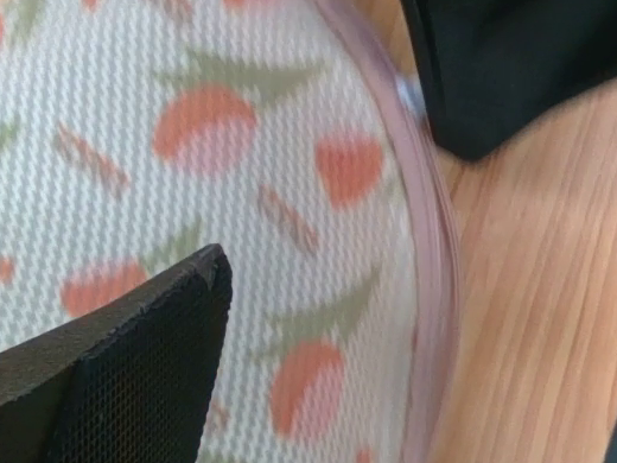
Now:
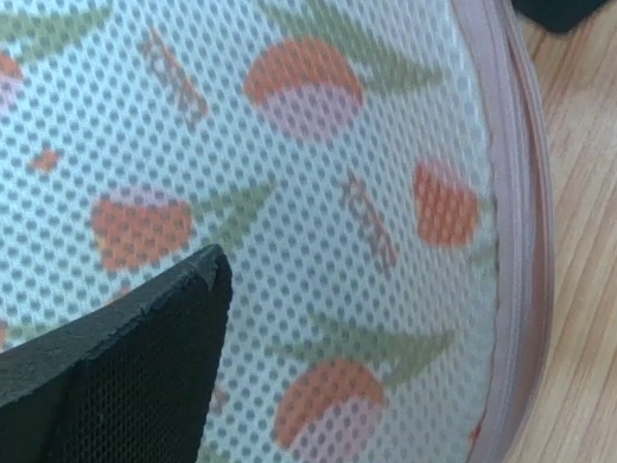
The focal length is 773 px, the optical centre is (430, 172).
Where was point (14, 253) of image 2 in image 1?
out of view
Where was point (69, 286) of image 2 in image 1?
hidden
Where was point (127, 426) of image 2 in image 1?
on the gripper
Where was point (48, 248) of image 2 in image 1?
hidden
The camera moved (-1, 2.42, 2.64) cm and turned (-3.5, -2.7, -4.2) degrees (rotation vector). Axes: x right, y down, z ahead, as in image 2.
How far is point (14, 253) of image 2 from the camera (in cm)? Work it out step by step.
Same point in image 1: out of view, so can't triangulate
Depth by eye ~ 15.7 cm
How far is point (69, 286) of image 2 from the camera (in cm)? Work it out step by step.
Same point in image 1: hidden, so can't triangulate
Depth by eye ~ 15.6 cm
